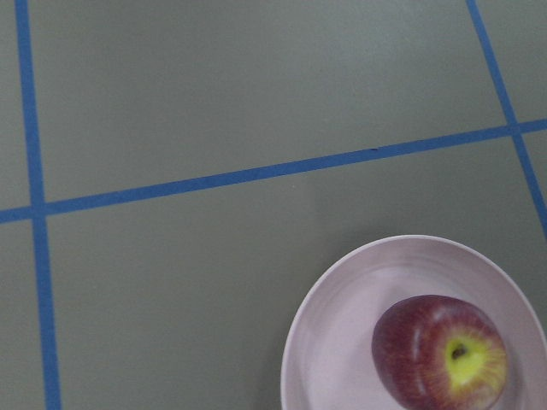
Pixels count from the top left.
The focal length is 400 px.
Estimate depth: the apple at pixel <441, 352>.
[A] 0.738m
[B] 1.300m
[C] 0.419m
[D] 0.238m
=> [D]
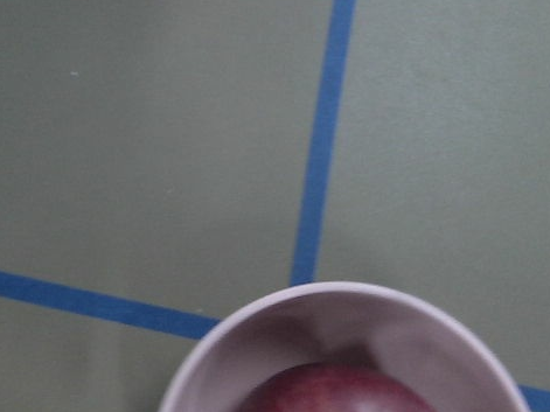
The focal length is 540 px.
Estimate depth: the surface at <11, 79>.
[A] 0.344m
[B] 0.226m
=> [B]
